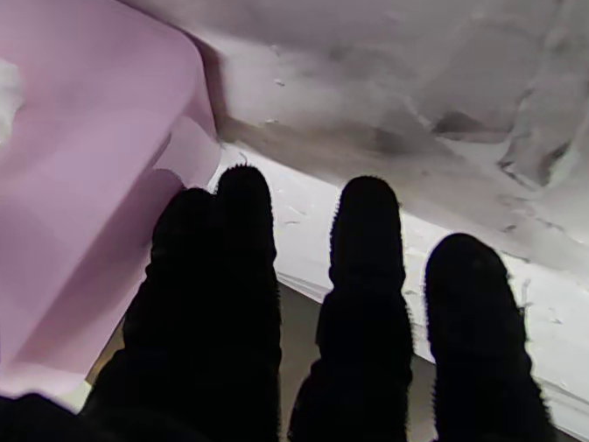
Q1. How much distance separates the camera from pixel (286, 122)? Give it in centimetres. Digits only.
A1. 15

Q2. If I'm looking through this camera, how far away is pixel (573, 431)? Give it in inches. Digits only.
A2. 16

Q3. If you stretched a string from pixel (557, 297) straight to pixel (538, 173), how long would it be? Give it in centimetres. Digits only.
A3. 8

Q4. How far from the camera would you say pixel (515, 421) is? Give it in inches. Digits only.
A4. 4

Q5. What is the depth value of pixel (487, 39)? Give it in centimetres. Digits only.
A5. 9

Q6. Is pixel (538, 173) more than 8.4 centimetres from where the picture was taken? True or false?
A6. true

